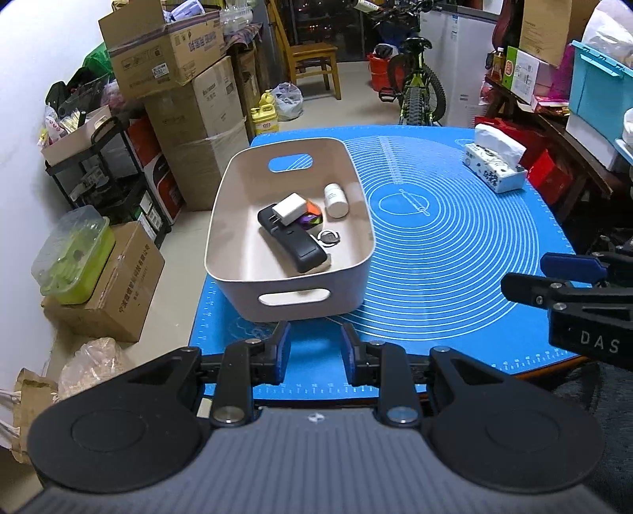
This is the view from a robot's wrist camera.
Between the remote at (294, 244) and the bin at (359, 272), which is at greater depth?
The remote is more distant.
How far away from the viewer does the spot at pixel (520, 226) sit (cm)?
The spot at pixel (520, 226) sits about 47.8 cm away.
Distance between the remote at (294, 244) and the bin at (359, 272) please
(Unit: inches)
Best guess: 5.4 in.
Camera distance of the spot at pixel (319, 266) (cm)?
About 44.1 cm from the camera.
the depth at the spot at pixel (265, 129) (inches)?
Roughly 63.5 in from the viewpoint.
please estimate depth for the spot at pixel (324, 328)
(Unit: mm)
Depth: 397 mm.
